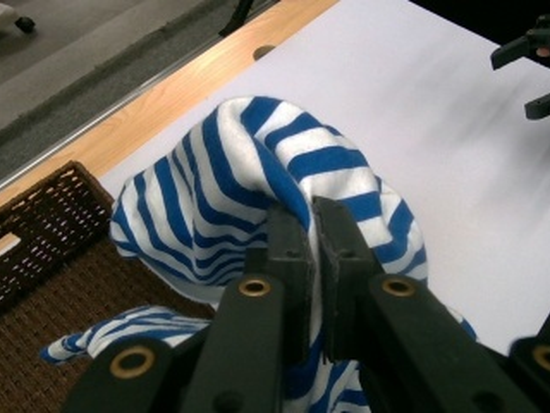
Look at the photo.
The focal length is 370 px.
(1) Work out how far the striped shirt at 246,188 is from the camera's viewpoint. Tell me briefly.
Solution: 0.112 metres from the camera.
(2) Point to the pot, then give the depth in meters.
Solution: No pot in view, so I can't say.
